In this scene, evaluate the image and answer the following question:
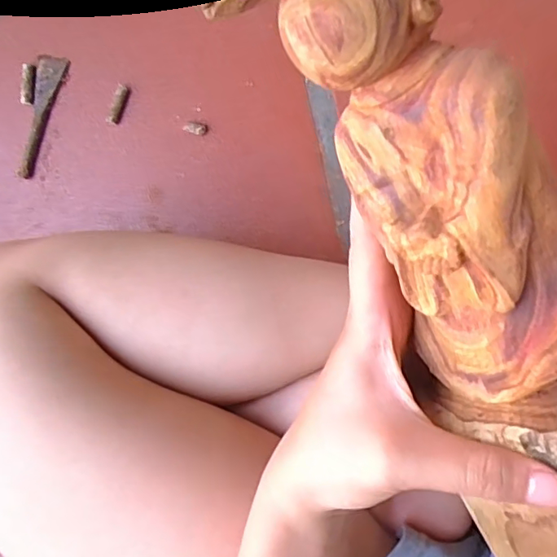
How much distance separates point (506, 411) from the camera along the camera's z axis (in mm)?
194

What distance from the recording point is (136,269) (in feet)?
0.987

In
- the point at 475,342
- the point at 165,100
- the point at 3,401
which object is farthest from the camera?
the point at 165,100

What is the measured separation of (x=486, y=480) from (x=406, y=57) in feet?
0.466

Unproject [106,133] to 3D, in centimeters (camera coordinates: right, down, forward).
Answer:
(-14.0, -11.8, 42.3)

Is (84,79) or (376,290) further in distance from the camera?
(84,79)

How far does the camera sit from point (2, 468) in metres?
0.273

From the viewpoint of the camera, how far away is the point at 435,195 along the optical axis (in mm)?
181

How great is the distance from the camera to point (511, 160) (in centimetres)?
15.8

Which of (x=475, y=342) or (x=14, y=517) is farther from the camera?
(x=14, y=517)

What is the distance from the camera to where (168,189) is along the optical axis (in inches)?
16.31

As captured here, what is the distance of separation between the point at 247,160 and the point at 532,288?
274mm

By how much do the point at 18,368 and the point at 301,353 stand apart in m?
0.150

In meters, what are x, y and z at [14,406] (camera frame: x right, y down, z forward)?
(-0.131, 0.064, 0.259)

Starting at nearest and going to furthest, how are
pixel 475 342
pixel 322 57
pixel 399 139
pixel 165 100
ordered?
1. pixel 322 57
2. pixel 399 139
3. pixel 475 342
4. pixel 165 100

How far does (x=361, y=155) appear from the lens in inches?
7.41

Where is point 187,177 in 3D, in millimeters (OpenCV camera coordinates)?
(-71, -79, 411)

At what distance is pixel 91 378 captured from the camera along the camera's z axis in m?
0.275

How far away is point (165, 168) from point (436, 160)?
0.933 ft

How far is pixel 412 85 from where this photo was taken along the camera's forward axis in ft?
0.538

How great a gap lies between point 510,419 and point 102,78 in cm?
39.5

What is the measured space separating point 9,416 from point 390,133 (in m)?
0.225

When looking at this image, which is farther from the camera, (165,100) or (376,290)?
(165,100)
